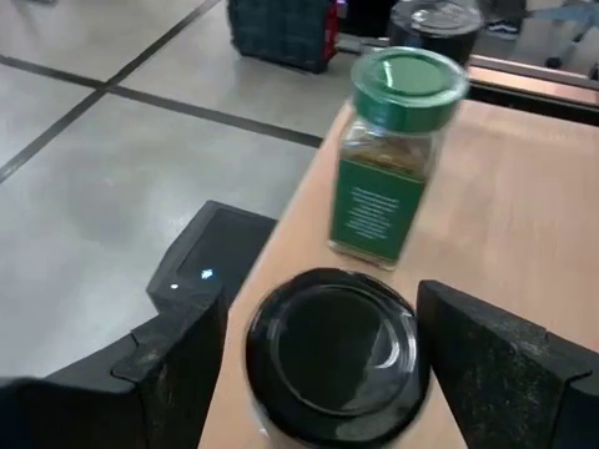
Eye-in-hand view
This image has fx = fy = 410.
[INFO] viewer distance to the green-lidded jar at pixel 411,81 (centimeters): 15.7
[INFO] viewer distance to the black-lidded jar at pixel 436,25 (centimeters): 18.9
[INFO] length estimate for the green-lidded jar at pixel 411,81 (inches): 4.3
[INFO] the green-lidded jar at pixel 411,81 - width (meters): 0.041
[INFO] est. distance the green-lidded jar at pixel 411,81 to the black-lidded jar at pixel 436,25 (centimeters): 5.4
